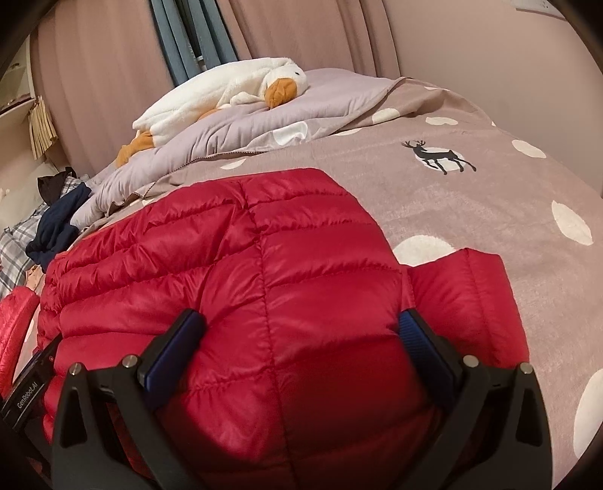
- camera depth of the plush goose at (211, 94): 52.9 cm
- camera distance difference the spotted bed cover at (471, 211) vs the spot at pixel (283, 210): 4.0 cm
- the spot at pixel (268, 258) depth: 11.2 cm
